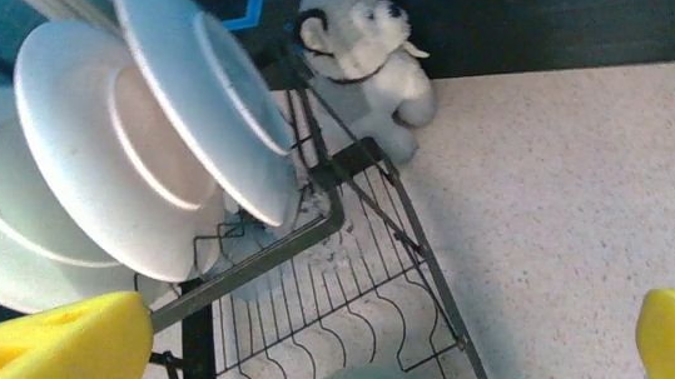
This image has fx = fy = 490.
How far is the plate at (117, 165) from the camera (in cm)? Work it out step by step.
Real span ≈ 17.9 cm
Edges: (33, 32), (192, 276)
Span in pixels = √((192 − 33)² + (276 − 32)²) = 291 px
Distance = focal length × real span / span in pixels = 490 × 17.9 / 291 = 30.1 cm
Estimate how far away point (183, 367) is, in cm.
49.3
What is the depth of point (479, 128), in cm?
59.8
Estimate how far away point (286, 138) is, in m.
0.349
